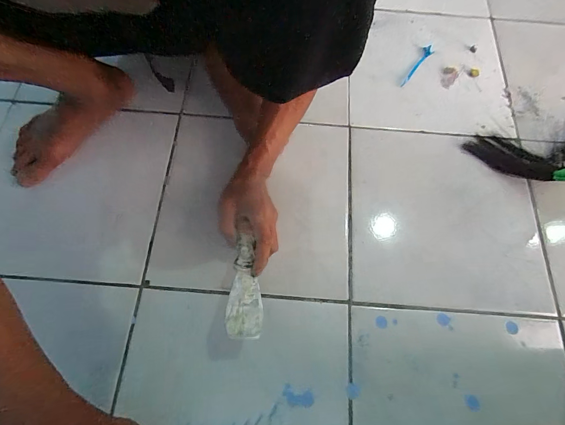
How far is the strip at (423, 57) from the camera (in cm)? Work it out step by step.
Edges: (432, 46), (400, 83)
Actual size ≈ 9.4 cm
Size in pixels = sqrt((432 - 400)^2 + (83 - 46)^2) = 49 px
Focal length ≈ 310 px
Distance = focal length * actual size / size in pixels = 310 * 9.4 / 49 = 59.5 cm
